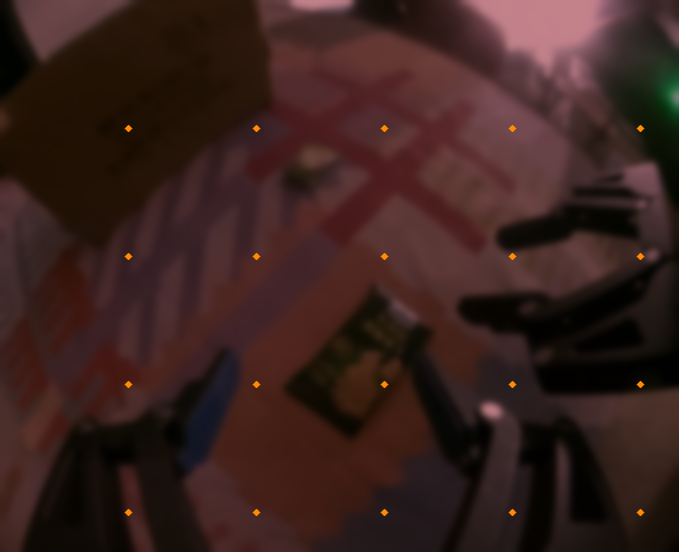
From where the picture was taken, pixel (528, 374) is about 17.7 centimetres away.
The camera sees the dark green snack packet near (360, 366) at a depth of 16.5 centimetres.
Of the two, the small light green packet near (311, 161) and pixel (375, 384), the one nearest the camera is pixel (375, 384).
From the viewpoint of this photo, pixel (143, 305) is 18.0 centimetres away.
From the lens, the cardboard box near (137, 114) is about 14.7 centimetres away.
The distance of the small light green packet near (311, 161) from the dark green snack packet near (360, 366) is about 15.8 centimetres.
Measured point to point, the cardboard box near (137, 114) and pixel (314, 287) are 18.6 centimetres apart.
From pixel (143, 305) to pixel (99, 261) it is 7.4 centimetres.
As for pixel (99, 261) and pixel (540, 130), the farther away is pixel (540, 130).
